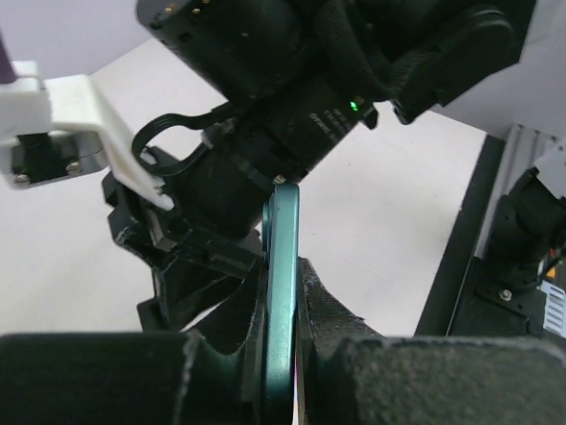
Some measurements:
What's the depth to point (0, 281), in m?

0.448 m.

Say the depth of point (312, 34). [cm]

16.1 cm.

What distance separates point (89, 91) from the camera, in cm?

16.4 cm.

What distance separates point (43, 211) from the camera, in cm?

51.6 cm.

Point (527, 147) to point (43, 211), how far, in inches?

31.0 in.

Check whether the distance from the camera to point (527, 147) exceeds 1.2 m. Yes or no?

No.

